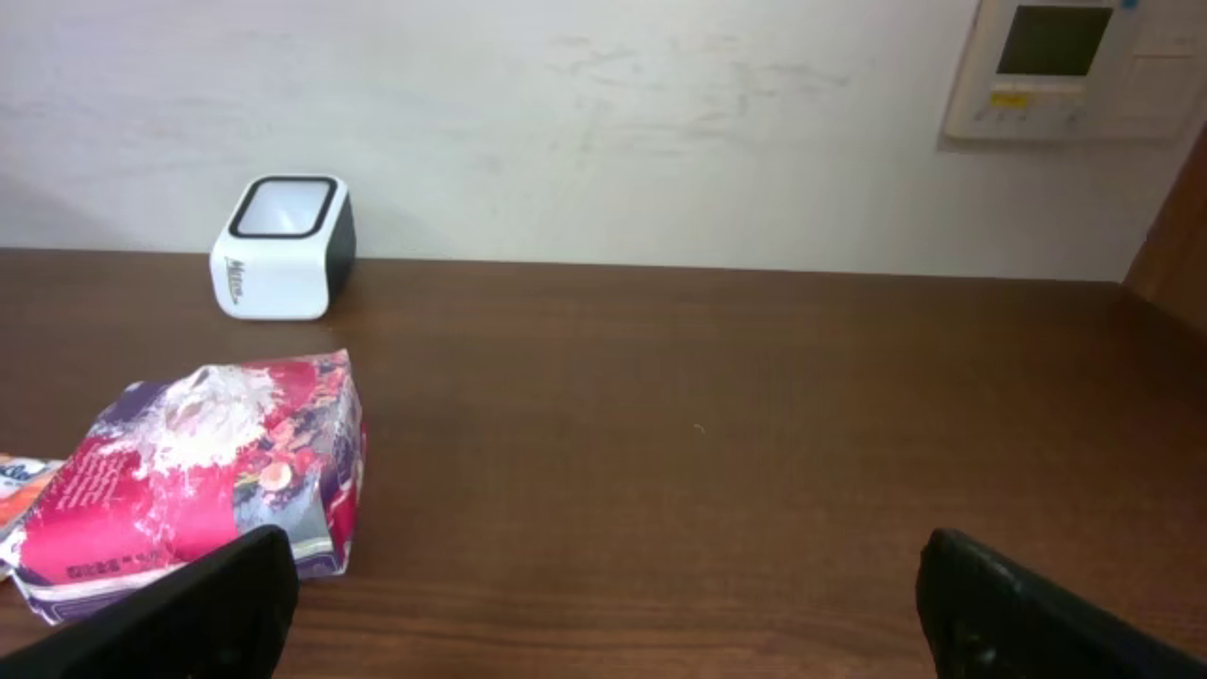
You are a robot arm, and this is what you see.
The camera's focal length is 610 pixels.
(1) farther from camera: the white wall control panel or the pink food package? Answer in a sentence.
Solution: The white wall control panel is farther.
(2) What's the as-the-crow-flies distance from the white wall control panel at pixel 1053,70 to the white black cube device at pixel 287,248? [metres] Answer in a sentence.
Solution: It comes to 0.683 m.
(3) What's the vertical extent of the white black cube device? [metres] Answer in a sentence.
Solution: I'd say 0.088 m.
